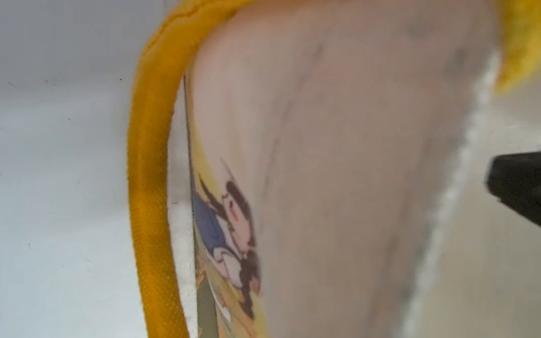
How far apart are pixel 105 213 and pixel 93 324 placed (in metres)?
0.063

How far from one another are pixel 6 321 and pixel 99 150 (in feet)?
0.335

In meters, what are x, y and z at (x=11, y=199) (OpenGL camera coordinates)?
(-0.155, -0.015, -0.234)

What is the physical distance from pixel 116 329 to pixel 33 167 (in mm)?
109

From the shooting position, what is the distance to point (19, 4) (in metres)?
0.242

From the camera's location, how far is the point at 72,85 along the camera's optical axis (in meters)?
0.248

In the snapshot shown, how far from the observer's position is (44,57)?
0.801 feet

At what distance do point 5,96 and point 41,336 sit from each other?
0.139 meters

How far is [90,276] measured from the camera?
0.244 m

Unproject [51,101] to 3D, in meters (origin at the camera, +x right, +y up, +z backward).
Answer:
(-0.142, 0.044, -0.244)

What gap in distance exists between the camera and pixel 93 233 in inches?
9.67

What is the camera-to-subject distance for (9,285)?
23.1 centimetres

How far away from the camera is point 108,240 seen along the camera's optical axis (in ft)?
0.813

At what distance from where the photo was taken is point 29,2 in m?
0.244
